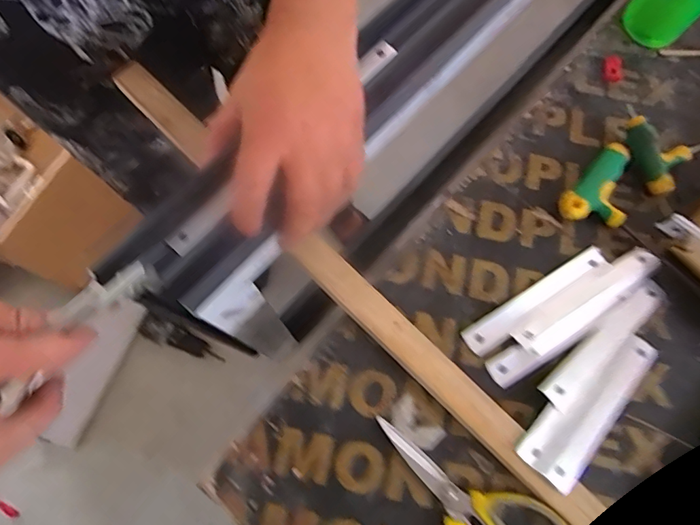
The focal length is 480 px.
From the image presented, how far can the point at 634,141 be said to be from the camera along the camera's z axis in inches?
16.31

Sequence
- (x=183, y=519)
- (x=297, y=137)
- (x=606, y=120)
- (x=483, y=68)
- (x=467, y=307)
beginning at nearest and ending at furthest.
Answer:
(x=297, y=137) < (x=467, y=307) < (x=606, y=120) < (x=183, y=519) < (x=483, y=68)

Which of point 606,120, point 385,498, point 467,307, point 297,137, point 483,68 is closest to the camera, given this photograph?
point 297,137

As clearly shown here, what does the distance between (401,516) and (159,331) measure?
92.3 cm

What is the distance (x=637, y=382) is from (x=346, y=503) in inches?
9.57

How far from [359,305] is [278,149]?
0.133 meters

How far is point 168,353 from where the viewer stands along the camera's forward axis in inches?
45.77

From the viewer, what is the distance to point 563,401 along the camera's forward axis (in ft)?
1.166

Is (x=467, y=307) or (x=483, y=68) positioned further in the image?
(x=483, y=68)

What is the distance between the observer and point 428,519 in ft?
1.138

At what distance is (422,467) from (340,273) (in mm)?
154

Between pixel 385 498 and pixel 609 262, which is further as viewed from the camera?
pixel 609 262

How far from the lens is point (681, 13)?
1.405 ft

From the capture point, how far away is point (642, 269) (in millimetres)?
396

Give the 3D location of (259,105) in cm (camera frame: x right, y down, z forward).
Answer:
(-5.8, -10.0, 30.5)

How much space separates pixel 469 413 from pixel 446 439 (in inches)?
1.10

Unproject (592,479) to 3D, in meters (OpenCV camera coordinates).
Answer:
(0.177, 0.159, 0.351)

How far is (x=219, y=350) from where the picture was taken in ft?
3.769

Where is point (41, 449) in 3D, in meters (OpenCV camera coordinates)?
(-0.731, 0.443, 1.137)

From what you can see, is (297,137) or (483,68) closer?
(297,137)

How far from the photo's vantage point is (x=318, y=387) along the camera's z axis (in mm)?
364

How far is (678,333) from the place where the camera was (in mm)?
384

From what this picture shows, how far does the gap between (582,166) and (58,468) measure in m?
1.278
